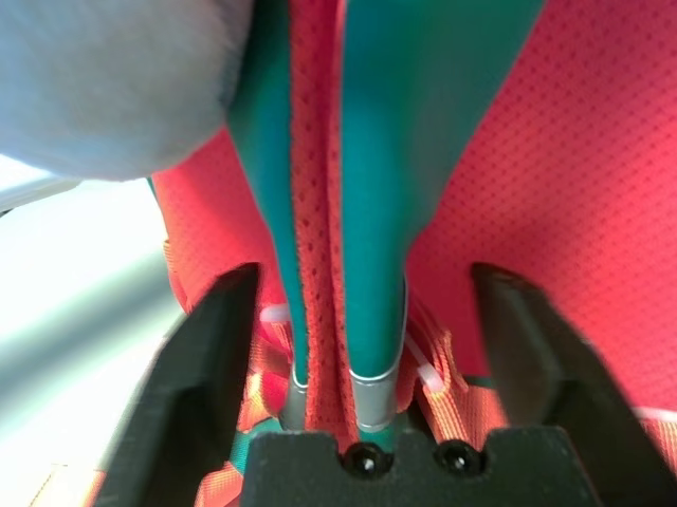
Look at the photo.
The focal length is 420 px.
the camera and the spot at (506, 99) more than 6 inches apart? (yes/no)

No.

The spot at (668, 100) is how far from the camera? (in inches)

3.7 inches.

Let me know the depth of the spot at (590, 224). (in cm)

11.1 centimeters.

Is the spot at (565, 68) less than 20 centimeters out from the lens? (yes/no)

Yes.

